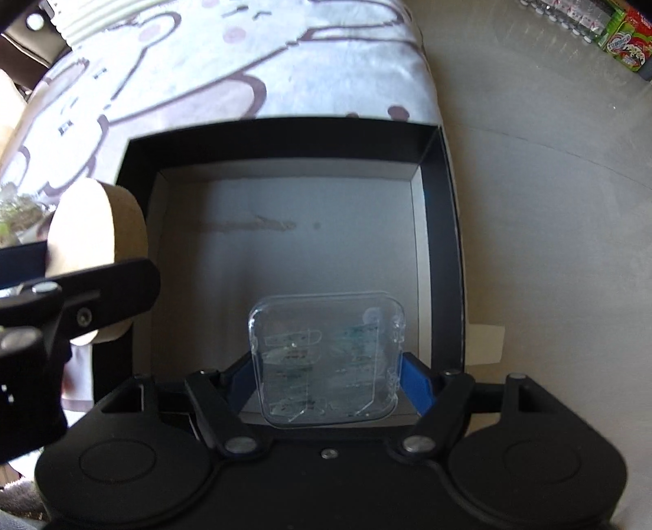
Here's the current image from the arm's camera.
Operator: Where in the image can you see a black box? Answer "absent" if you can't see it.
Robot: (441, 212)
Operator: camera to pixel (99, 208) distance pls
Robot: approx. 8.2 cm
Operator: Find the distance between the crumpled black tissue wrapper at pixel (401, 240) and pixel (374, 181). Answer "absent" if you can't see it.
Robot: absent
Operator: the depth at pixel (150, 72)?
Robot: approx. 24.7 cm
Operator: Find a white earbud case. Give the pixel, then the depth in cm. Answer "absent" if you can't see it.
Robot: absent
